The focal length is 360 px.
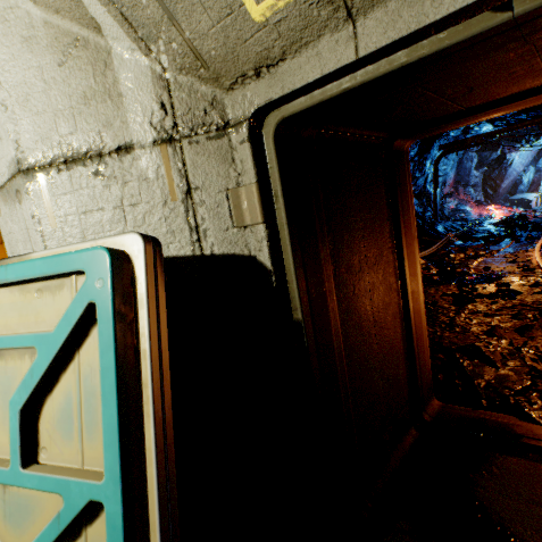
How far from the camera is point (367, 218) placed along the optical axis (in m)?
2.61

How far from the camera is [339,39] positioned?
1.37m

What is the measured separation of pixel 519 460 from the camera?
101 inches

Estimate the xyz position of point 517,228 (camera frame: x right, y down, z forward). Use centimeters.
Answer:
(925, -152, 1439)

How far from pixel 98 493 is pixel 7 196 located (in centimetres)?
167

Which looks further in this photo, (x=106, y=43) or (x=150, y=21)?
(x=106, y=43)

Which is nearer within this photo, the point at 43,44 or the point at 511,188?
the point at 43,44

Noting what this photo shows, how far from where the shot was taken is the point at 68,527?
1.31 meters

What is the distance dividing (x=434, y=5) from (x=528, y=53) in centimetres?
78

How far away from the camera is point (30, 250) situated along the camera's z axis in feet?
6.39

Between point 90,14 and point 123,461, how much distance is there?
187cm

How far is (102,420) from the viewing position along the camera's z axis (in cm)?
126

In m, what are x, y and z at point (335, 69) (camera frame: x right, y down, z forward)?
(0.23, -0.73, 1.40)

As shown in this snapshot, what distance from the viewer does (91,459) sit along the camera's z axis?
1.36 meters

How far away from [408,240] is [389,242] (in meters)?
0.27

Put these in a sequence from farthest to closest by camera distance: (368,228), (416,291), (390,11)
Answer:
(416,291) > (368,228) > (390,11)

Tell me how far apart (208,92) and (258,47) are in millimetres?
341

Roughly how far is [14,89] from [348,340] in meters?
2.25

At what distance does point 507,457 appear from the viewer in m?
2.61

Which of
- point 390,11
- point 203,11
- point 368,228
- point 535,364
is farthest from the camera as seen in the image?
point 535,364

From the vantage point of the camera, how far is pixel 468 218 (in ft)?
56.7

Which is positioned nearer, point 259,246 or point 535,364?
point 259,246

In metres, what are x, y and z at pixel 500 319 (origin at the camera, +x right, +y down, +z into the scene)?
(3.06, 0.67, 5.03)
